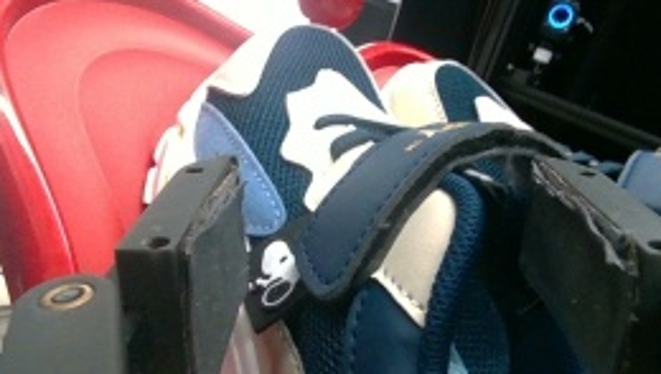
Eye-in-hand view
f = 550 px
**Check if pixel [611, 90] is closer to camera than pixel [275, 1].
A. No B. Yes**
B

**Judging by depth only, is pixel [115, 286] nearer to the viewer than pixel [85, 230]?
A. Yes B. No**
A

**Need the closer of pixel [123, 92] and pixel [593, 125] to the camera.
A. pixel [123, 92] B. pixel [593, 125]**
A

**Pixel [611, 90] is how far from pixel [85, 230]?
A. 1.4 m B. 7.3 m C. 2.4 m D. 4.2 m**
A

